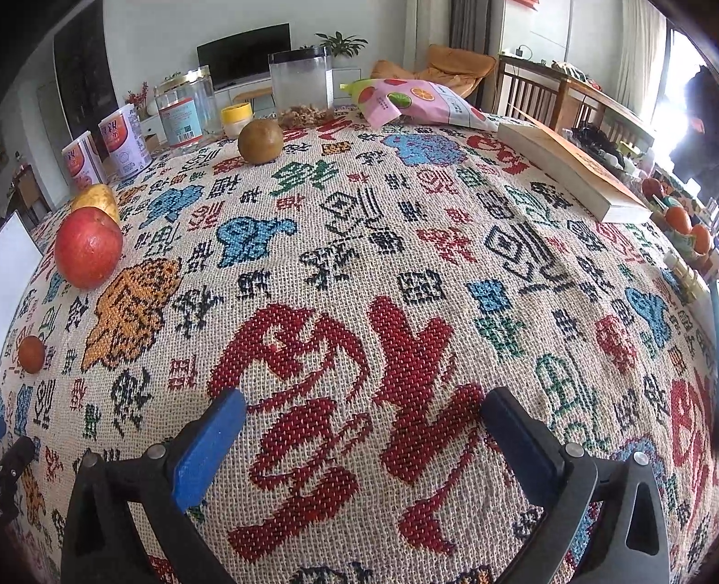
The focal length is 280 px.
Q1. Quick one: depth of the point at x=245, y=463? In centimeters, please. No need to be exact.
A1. 9 cm

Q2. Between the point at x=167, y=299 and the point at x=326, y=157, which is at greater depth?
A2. The point at x=326, y=157

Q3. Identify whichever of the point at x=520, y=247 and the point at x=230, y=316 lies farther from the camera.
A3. The point at x=520, y=247

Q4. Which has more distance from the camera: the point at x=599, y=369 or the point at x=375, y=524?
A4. The point at x=599, y=369

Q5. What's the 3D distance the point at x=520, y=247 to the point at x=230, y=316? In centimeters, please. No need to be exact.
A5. 18 cm

